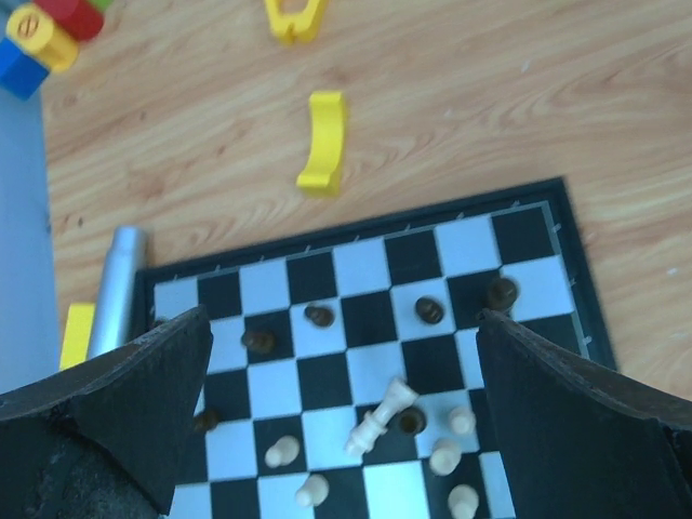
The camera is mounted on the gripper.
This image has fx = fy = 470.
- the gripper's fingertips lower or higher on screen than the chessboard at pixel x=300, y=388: higher
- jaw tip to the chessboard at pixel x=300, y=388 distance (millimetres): 175
